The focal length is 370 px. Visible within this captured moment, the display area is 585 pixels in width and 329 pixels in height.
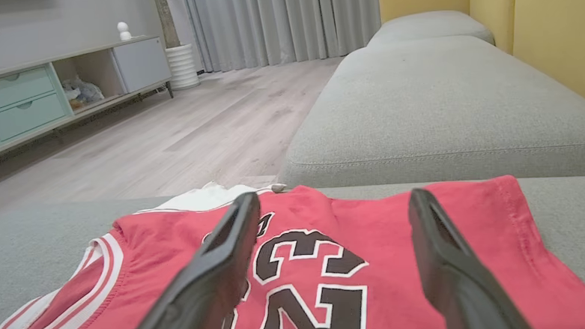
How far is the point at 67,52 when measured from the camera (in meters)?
2.32

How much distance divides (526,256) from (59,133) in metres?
2.76

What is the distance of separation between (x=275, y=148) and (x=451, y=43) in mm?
815

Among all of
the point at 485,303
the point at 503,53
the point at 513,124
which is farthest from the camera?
the point at 503,53

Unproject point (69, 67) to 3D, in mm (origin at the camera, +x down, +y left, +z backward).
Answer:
(-644, 1473, -2589)

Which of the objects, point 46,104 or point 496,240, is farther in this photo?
point 46,104

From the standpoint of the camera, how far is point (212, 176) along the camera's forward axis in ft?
4.84

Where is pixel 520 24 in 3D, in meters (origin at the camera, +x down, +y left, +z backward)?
(-0.483, -0.783, -1.198)

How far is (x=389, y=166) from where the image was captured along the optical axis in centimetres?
55.0

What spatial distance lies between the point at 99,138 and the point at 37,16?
86.1cm

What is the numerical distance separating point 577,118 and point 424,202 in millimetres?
599

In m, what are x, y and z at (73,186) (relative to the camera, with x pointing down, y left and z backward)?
(0.096, 0.940, -1.678)

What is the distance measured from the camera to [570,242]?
247 millimetres

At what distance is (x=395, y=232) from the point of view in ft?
0.94

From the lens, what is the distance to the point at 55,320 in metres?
0.28

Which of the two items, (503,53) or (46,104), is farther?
(46,104)

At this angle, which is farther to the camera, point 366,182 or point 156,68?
point 156,68

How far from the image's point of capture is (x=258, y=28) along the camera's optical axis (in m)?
3.72

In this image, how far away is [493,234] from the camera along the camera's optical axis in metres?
0.25

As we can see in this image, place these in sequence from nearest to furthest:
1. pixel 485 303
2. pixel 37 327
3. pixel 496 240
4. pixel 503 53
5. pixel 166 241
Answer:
pixel 485 303 < pixel 496 240 < pixel 37 327 < pixel 166 241 < pixel 503 53

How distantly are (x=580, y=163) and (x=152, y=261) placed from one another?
22.03 inches

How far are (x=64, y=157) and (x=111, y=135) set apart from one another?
329mm

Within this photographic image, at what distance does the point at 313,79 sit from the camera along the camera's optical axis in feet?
9.23
